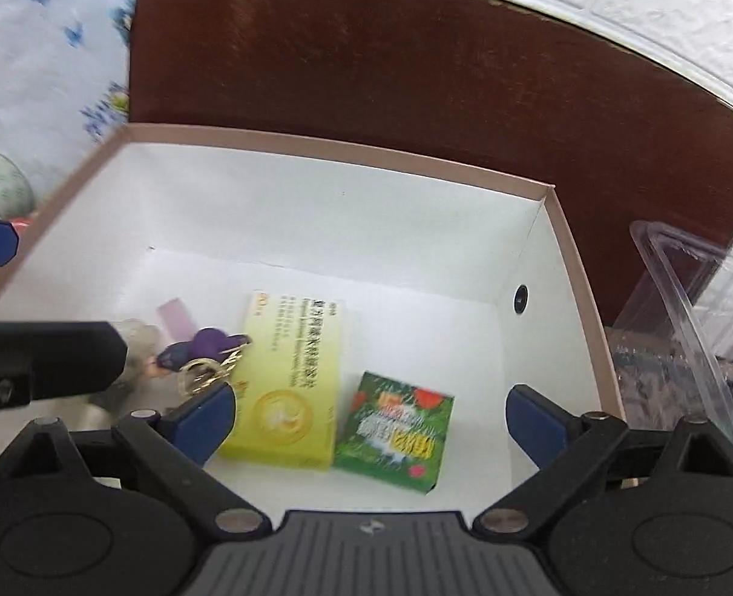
farther from camera: the point at (55,370) or the point at (214,497)?

The point at (55,370)

Please give distance of the point at (502,335) from the point at (569,315). Answer in millimeters.

99 millimetres

Now find how far the point at (204,447) is from the point at (251,17). Answer in millimeters.

240 millimetres

Is the point at (301,420) more in the foreground than the point at (204,447)? Write 1 for yes and 0 for no.

0

How far is it from the point at (55,370) over to the point at (214,497)? Answer in millimeters.

61 millimetres

Looking at this photo, what's the depth of the point at (251,17)? Answer in millimeters.

226 millimetres

Tell me whether the point at (569,315) is closer to the camera than the point at (502,335). Write 1 for yes and 0 for no.

1

